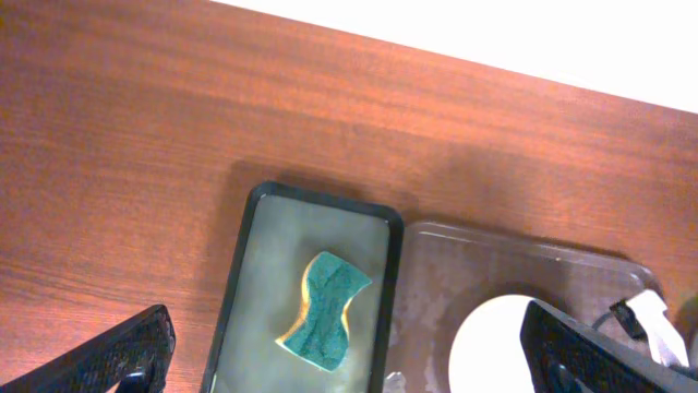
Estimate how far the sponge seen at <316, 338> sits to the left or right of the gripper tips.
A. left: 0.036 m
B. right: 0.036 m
A
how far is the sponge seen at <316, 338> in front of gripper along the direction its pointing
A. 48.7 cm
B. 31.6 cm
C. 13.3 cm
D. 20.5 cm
D
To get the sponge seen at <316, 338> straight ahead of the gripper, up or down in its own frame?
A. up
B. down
B
